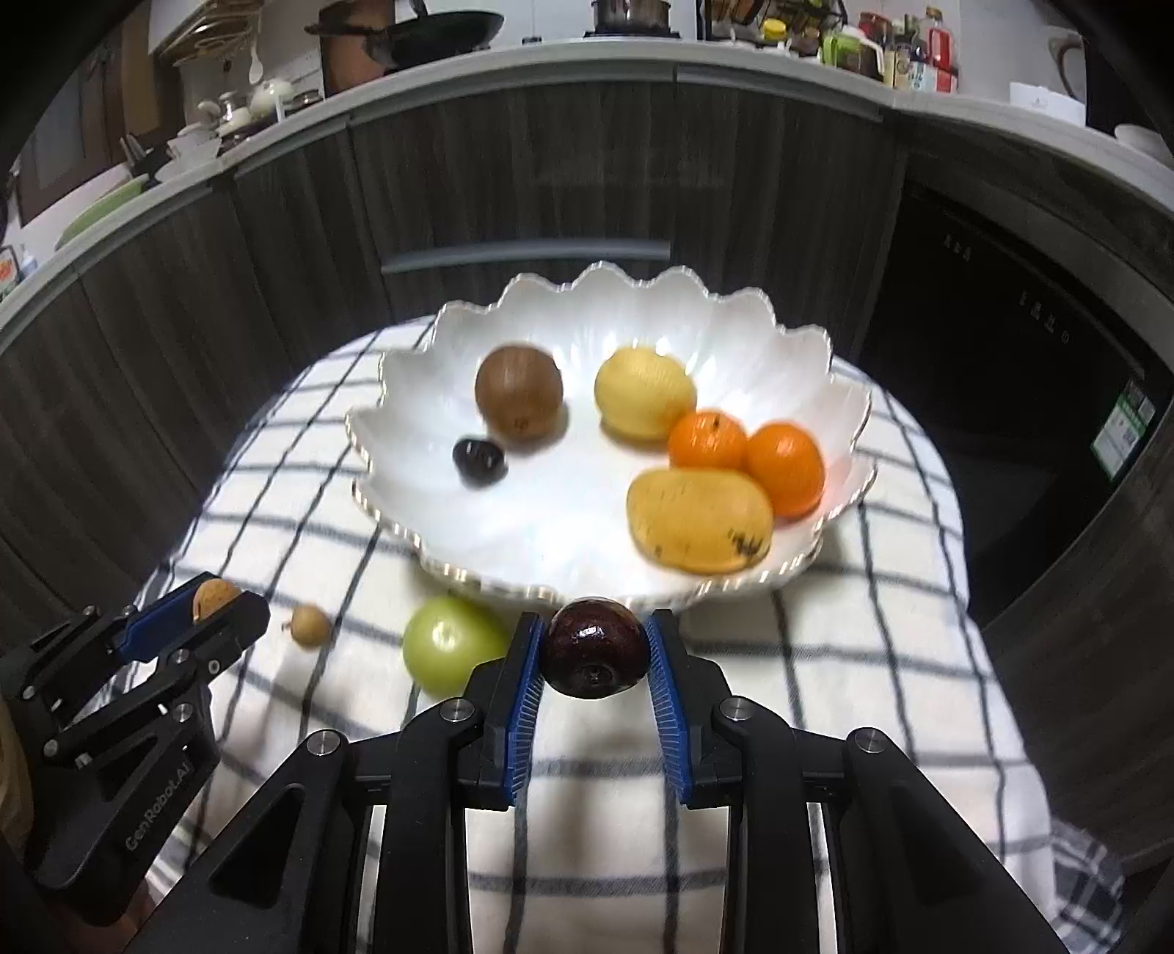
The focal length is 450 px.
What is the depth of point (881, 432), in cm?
29.1
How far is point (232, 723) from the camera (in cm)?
16.4
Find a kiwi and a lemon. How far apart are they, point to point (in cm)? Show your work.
Kiwi: at (519, 382), depth ≈ 25.3 cm
Lemon: at (646, 392), depth ≈ 24.5 cm
Gap in the image plane ≈ 7.2 cm
Depth gap = 25.3 - 24.5 = 0.8 cm
Distance = sqrt(gap in the image plane^2 + depth gap^2) = sqrt(7.2^2 + 0.8^2) = 7.2 cm
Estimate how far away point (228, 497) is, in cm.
27.3
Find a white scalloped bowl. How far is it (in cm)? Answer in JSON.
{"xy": [544, 534], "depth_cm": 23.9}
